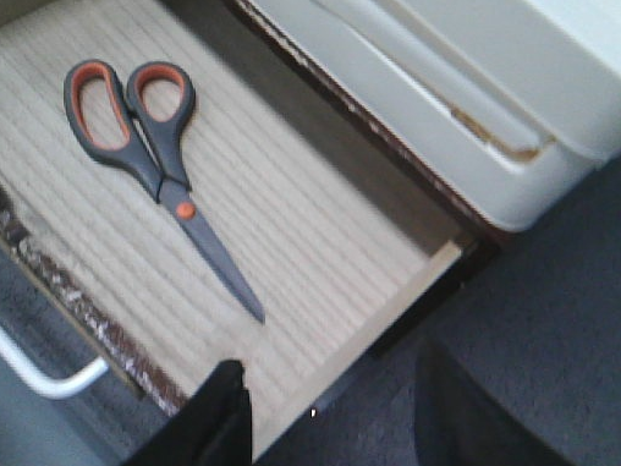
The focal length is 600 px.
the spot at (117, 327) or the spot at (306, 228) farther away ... the spot at (306, 228)
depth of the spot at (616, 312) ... 0.521 m
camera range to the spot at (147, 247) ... 0.339 m
